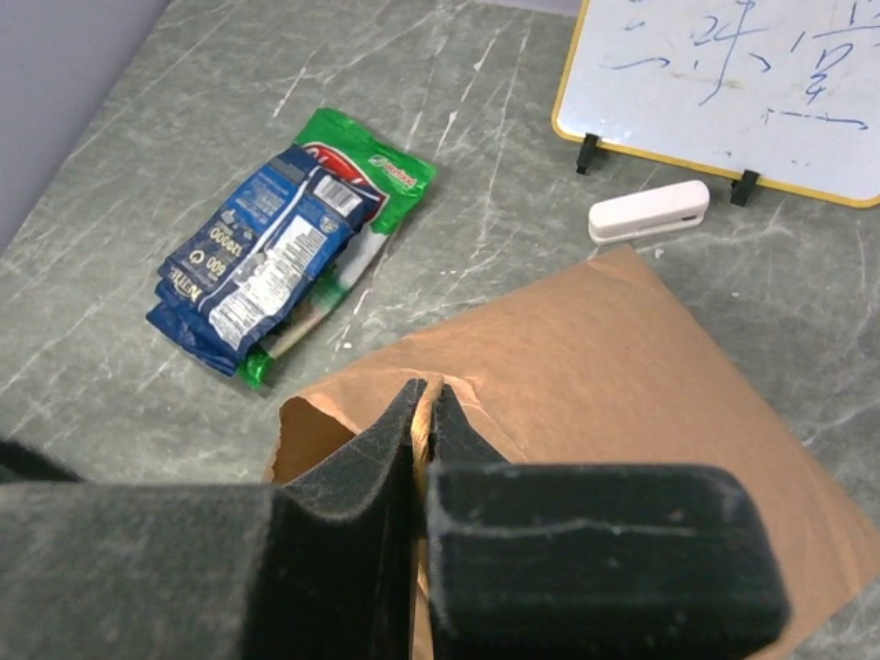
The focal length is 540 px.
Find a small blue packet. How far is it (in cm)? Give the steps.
Position in the image: (237, 278)
Edges: (175, 342), (332, 174)
Size in the image = sqrt((332 - 175)^2 + (342 - 174)^2) = 230 px
Actual size: about 23.7 cm
Distance = focal length * actual size / size in the image = 540 * 23.7 / 230 = 55.6 cm
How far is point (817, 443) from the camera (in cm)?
43.2
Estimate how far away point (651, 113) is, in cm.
50.3
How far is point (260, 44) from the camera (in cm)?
71.1
